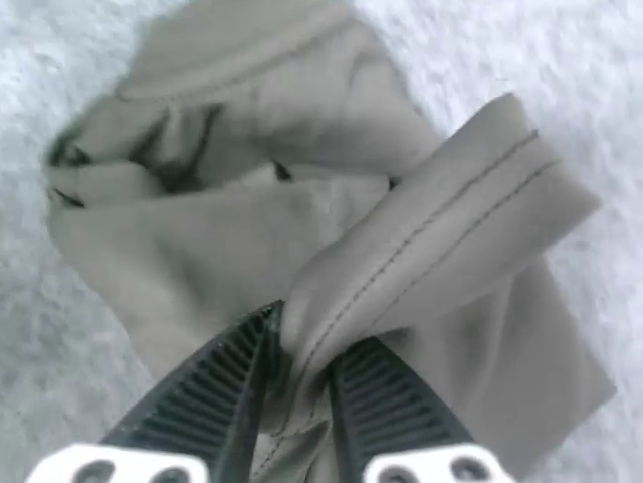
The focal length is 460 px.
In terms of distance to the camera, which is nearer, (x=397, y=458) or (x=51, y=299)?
(x=397, y=458)

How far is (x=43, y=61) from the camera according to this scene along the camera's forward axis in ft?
0.55

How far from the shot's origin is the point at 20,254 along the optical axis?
17.1cm

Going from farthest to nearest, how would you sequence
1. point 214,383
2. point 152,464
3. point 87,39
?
point 87,39 → point 214,383 → point 152,464

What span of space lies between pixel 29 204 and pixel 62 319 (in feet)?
0.15

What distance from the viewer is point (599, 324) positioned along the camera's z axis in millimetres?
193

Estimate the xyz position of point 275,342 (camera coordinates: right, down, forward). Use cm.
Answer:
(-1.1, 2.7, 11.8)

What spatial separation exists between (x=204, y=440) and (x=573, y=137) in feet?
0.59

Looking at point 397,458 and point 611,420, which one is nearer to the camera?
point 397,458

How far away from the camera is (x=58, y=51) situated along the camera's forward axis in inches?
6.58

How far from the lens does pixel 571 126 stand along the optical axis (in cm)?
18.8

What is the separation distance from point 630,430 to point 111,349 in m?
0.22

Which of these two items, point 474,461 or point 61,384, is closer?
point 474,461

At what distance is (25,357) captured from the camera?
174 millimetres

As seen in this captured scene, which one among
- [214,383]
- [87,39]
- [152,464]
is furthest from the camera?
[87,39]

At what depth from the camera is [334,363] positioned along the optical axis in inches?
4.23

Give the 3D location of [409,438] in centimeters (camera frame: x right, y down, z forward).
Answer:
(1.7, 3.6, 8.2)

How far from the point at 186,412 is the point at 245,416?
1.2 centimetres

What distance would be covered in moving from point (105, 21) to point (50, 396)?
143 millimetres

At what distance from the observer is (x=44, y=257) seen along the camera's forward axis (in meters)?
0.17

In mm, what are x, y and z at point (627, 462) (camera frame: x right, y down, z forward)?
(136, 99, 198)

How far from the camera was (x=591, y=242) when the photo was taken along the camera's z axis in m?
0.19
